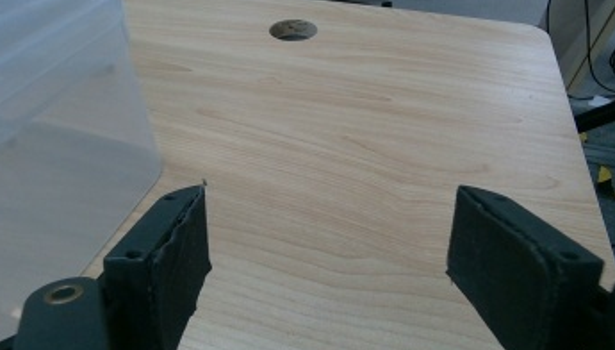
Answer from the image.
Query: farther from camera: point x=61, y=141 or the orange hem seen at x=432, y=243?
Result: No orange hem visible.
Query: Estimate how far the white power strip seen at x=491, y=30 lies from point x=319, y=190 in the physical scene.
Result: White power strip not found.
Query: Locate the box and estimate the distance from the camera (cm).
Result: x=15, y=140, 14.5 cm
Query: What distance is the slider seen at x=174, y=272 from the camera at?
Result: Not in this picture.
